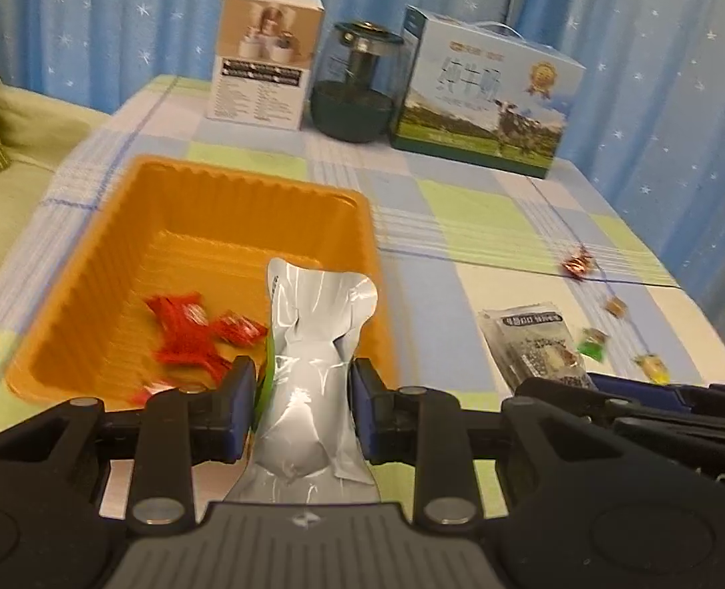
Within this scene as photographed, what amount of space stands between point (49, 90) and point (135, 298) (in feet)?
3.561

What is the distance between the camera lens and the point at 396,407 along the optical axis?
0.109 meters

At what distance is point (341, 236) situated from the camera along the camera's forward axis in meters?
0.440

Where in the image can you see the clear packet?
(531, 346)

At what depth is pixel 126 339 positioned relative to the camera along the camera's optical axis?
33.1 centimetres

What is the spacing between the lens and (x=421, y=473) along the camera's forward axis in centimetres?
7.4

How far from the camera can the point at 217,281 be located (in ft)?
1.332

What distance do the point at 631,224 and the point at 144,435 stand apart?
1147mm

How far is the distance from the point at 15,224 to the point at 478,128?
0.907 metres

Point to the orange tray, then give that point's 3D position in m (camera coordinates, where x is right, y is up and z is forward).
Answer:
(211, 198), at (-0.133, 0.085, 0.422)

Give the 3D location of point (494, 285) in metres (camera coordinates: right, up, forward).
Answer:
(0.138, 0.008, 0.508)

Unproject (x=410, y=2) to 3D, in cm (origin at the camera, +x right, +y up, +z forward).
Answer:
(11.0, 57.5, 86.9)

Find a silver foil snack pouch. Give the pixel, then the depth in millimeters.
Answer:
[314,358], 149 millimeters

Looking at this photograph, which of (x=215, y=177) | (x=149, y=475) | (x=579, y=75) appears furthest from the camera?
(x=579, y=75)

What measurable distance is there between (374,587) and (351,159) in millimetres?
636

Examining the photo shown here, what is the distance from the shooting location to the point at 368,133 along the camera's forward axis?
686mm

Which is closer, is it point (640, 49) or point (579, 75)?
point (579, 75)

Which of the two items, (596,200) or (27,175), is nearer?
(596,200)

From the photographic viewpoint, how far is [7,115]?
0.938m

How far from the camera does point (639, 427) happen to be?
12.8cm
